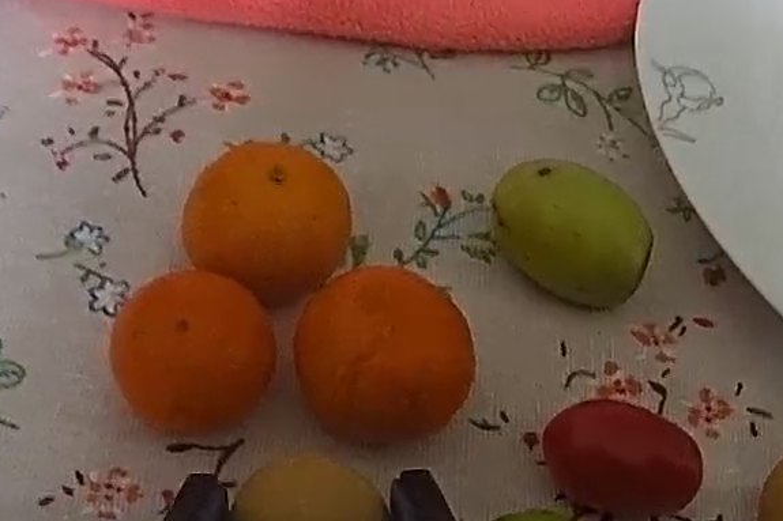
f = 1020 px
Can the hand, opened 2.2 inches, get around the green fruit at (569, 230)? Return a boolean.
true
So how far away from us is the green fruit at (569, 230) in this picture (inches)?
I'd estimate 8 inches.
